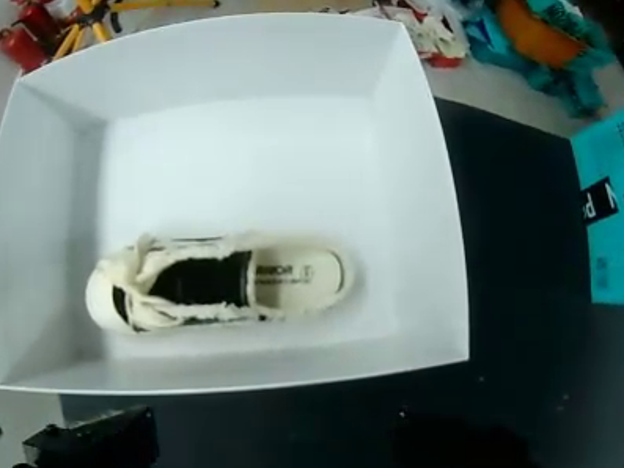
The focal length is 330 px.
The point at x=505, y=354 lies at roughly 35.8cm from the camera.
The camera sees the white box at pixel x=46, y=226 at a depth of 27.3cm.
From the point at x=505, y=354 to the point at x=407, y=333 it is 16.8cm.
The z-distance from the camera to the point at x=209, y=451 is 29.3cm.
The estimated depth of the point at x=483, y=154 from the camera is 40.3cm.
